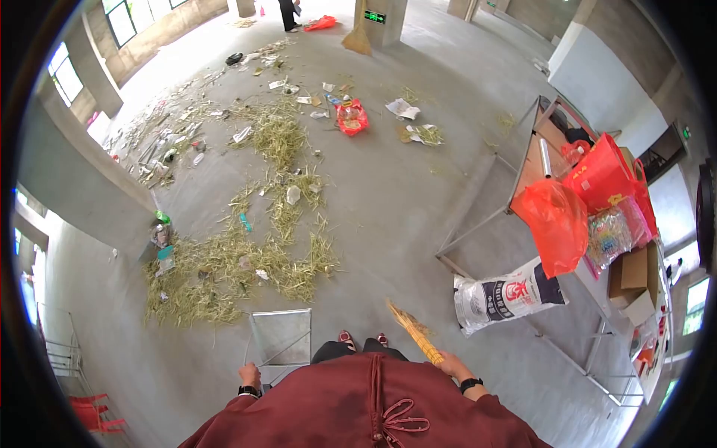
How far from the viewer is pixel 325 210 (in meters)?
1.551

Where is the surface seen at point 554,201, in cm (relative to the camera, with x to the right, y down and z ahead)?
(68.0, -5.8, 62.1)

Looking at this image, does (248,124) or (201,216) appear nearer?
(201,216)

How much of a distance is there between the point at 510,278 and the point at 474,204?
782 mm

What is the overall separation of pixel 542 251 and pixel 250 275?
156.4 centimetres

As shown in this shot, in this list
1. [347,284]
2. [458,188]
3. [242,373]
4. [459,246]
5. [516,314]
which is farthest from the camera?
[458,188]

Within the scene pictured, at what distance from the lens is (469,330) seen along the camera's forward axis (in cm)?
127.9

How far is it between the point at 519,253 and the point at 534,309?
0.784 meters

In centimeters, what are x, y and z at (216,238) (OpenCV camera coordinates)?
(-107.1, 14.9, 139.8)

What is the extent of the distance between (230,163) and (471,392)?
205.3cm

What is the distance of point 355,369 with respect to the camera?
0.270m

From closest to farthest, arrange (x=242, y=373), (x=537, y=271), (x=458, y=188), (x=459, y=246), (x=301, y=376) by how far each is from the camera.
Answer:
(x=301, y=376), (x=242, y=373), (x=537, y=271), (x=459, y=246), (x=458, y=188)

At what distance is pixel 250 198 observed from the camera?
5.034 ft

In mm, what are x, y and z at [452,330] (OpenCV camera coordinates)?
(571, 743, 1302)

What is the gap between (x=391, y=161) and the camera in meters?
1.754

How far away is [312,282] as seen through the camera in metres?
1.359

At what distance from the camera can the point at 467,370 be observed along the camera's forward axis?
1.570ft

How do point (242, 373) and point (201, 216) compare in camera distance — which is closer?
point (242, 373)

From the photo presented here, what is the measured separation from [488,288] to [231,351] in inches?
64.57

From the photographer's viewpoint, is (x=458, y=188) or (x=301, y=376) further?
(x=458, y=188)

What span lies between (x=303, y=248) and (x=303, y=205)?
0.302 m

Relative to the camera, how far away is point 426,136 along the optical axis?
71.53 inches

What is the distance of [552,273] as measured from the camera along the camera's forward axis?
618 mm
